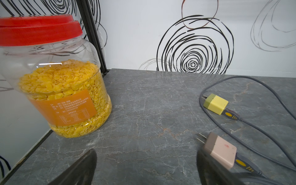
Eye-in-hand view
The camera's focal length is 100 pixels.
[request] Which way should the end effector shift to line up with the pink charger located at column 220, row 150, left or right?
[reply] right
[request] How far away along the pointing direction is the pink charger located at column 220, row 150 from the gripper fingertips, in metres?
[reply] 0.056 metres
